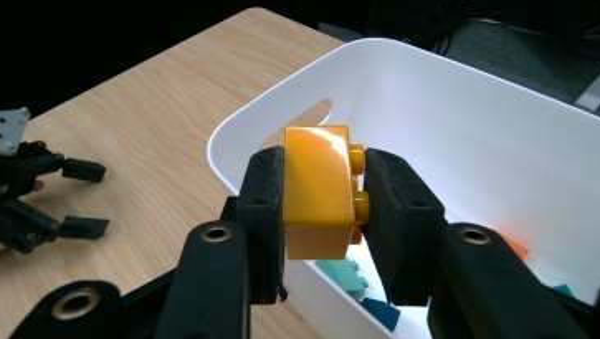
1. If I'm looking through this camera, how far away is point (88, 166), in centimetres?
39.0 cm
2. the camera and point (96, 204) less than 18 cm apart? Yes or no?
no
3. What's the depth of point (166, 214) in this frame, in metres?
0.374 m
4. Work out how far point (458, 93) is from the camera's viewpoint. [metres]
0.267 m
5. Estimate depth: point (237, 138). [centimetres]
24.8 cm
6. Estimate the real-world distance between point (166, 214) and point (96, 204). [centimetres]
8.5 cm
